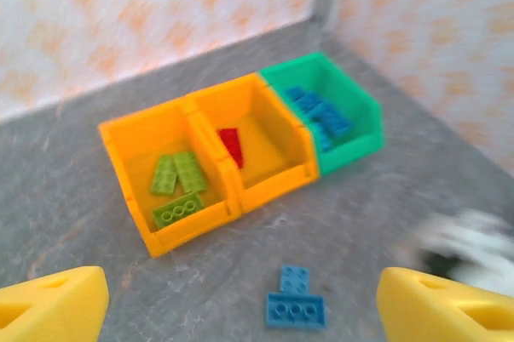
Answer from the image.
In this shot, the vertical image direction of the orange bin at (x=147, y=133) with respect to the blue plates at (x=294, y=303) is up.
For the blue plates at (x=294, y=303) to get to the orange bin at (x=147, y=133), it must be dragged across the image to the left.
